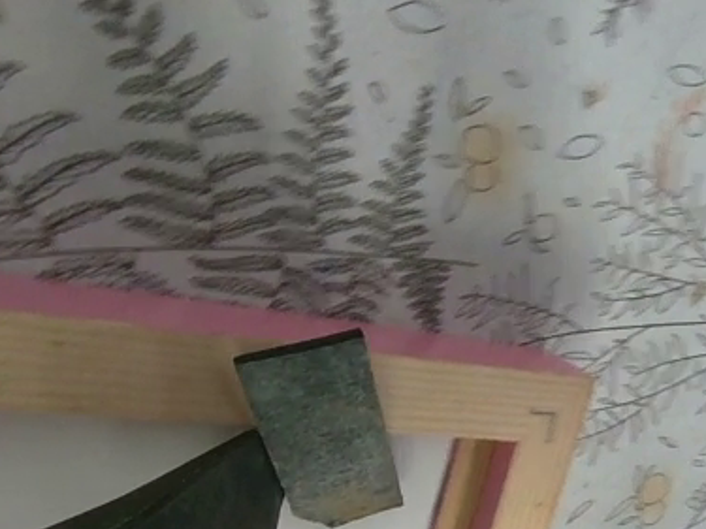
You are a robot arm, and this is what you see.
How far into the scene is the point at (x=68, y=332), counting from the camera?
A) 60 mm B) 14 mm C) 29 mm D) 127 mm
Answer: D
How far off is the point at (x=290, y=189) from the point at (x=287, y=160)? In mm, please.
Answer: 5 mm
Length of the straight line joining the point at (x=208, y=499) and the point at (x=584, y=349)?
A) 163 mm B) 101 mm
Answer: B
